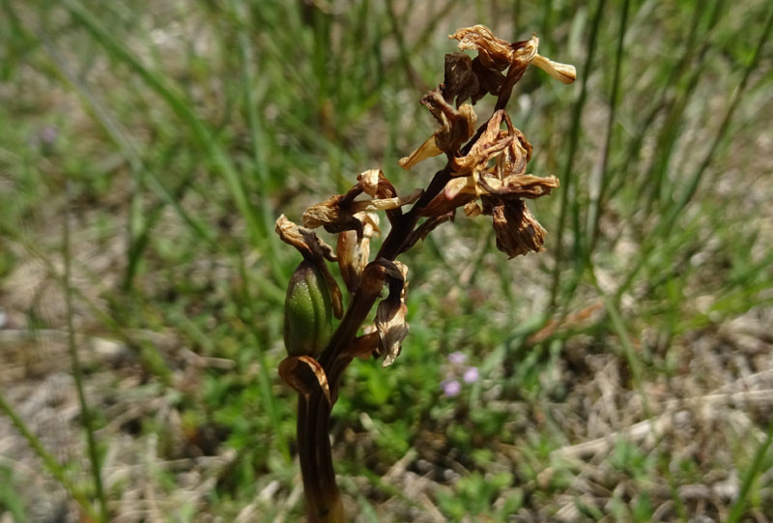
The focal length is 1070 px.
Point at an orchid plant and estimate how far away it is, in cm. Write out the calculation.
Pixel: (431, 207)
Endpoints: (307, 508), (531, 37)
Apparent span = √((531 − 307)² + (508 − 37)²) = 522 px
Physical span ≈ 7.6 cm
Depth = focal length × physical span / apparent span = 1070 × 7.6 / 522 = 15.6 cm
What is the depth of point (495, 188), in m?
0.15
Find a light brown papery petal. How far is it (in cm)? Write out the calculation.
Pixel: (356, 249)
Endpoints: (347, 288), (367, 213)
Apparent span = √((367 − 347)² + (288 − 213)²) = 78 px
Physical span ≈ 1.2 cm
Depth = focal length × physical span / apparent span = 1070 × 1.2 / 78 = 16.5 cm
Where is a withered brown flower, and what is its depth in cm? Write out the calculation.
Pixel: (351, 206)
Endpoints: (303, 223), (419, 188)
Apparent span = √((419 − 303)² + (223 − 188)²) = 121 px
Physical span ≈ 1.8 cm
Depth = focal length × physical span / apparent span = 1070 × 1.8 / 121 = 15.9 cm
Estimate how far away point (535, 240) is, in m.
0.15
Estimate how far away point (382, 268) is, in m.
0.15
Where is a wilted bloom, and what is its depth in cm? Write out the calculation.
Pixel: (505, 60)
Endpoints: (448, 37), (575, 77)
Apparent span = √((575 − 448)² + (77 − 37)²) = 133 px
Physical span ≈ 1.9 cm
Depth = focal length × physical span / apparent span = 1070 × 1.9 / 133 = 15.3 cm
